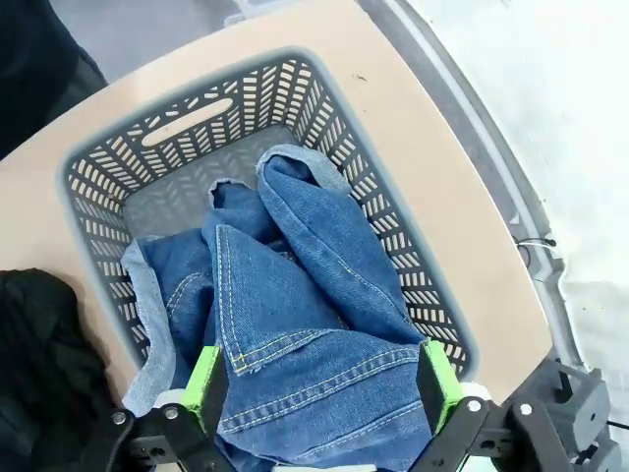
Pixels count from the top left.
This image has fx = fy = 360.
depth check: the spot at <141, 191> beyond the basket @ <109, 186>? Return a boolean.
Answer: true
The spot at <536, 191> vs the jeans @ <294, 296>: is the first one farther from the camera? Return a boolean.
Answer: true
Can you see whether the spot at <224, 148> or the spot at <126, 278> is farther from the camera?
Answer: The spot at <224, 148> is more distant.
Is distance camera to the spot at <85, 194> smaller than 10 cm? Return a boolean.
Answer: false
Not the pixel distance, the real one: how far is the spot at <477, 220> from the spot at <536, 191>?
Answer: I get 131.6 cm.
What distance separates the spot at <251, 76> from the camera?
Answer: Depth: 26.0 cm.
